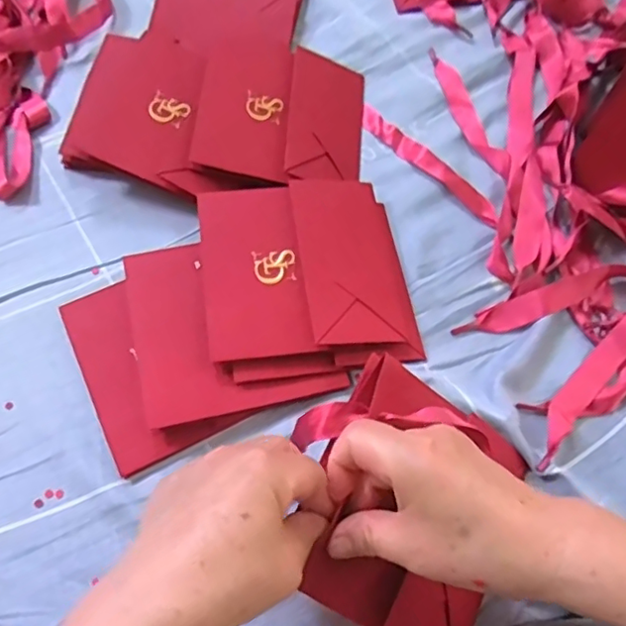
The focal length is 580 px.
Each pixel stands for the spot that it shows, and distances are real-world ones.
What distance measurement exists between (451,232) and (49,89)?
0.391m

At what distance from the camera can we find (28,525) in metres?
0.377

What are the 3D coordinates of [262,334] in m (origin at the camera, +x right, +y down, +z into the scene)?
(-0.035, 0.015, 0.402)

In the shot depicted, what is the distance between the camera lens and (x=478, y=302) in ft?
1.461

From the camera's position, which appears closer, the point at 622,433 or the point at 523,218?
the point at 622,433

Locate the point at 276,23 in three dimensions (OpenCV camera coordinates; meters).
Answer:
(-0.034, -0.271, 0.540)

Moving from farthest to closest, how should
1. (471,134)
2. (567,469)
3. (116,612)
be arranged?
(471,134), (567,469), (116,612)

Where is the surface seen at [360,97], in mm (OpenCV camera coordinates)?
(43, -197, 529)

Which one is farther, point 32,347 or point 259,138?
point 259,138

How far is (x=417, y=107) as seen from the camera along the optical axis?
52.6cm

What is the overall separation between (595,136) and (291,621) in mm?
422

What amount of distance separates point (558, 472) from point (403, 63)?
15.31 inches

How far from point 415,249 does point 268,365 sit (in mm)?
154

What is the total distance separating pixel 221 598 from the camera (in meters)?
0.230

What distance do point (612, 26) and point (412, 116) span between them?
0.747 ft

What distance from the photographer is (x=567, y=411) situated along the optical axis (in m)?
0.398

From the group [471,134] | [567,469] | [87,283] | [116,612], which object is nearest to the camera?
[116,612]

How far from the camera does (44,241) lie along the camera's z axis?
468 millimetres

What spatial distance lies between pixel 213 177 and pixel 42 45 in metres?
0.236

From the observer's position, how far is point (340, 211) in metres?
0.445

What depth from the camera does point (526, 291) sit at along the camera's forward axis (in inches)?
17.25

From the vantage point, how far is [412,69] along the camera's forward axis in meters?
0.546
